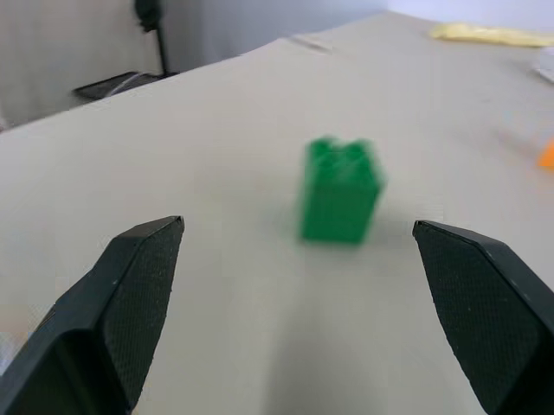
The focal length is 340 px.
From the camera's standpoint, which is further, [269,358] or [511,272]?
[269,358]

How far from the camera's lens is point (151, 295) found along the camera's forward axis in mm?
76

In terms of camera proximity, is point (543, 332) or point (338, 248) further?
point (338, 248)

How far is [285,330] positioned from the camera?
132 millimetres

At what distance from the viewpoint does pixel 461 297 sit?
0.256 feet

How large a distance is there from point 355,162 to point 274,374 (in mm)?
99

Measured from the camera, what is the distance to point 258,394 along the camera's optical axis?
11.4 cm

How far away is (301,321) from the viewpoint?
135mm

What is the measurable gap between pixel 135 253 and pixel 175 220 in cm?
2.9

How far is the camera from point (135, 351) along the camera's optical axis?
0.067 meters

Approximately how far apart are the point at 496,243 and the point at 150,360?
3.18 inches

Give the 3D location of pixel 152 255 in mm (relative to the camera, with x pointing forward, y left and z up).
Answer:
(77, 28, -11)

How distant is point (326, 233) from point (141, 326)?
11.4 centimetres

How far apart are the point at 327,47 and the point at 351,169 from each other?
0.405 metres

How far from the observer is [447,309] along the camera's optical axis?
85 millimetres

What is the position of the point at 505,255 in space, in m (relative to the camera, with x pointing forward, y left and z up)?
(0.070, -0.047, -0.010)

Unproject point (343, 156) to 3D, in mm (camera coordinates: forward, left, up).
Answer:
(167, -32, 26)

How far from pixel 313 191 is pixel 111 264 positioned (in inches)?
4.14

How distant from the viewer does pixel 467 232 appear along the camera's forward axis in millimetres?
84

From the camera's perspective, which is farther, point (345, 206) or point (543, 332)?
point (345, 206)

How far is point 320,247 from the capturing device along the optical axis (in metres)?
0.172

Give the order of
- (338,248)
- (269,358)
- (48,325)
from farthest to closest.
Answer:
(338,248) > (269,358) > (48,325)

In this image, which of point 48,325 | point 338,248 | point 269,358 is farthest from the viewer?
point 338,248
